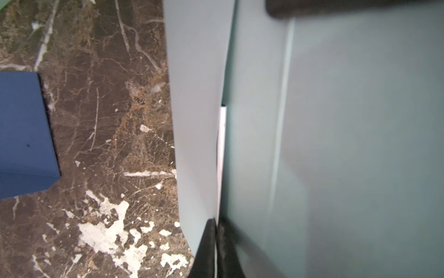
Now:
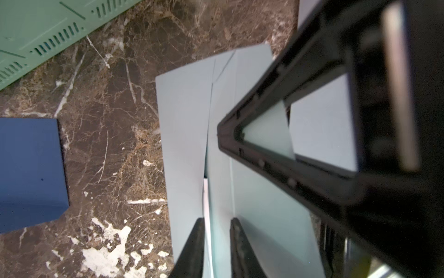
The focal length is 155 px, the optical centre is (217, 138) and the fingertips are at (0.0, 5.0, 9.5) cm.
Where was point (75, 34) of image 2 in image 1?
out of view
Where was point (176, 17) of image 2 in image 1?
out of view
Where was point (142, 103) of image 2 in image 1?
[137, 52]
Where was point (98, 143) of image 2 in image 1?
[87, 104]
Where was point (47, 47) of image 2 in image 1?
out of view
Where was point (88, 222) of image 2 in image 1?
[82, 194]
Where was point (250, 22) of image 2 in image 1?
out of view
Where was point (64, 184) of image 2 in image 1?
[53, 151]
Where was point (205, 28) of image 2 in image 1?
out of view
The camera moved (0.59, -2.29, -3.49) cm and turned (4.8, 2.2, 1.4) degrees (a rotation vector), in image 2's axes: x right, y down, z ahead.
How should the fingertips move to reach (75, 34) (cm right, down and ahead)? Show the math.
Same point in image 1: out of view, so can't triangulate
Depth by eye ~ 16.4 cm
Right of the camera ~ -14.9 cm
Down from the camera ~ -10.4 cm
From the fingertips = (right, down, depth) - fingertips = (-14.9, -10.4, 16.4) - (0.0, 5.0, 9.5) = (-14.9, -15.4, 6.9) cm
Between the fingers? no
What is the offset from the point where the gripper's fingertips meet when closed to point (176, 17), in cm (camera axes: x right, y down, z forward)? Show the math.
Same point in image 1: out of view, so can't triangulate
Depth by eye ~ 16.6 cm
Right of the camera ~ -4.4 cm
Down from the camera ~ -12.2 cm
From the fingertips = (right, down, depth) - fingertips = (-4.4, -12.2, 16.6) - (0.0, 5.0, 9.5) = (-4.4, -17.2, 7.1) cm
Between the fingers? no
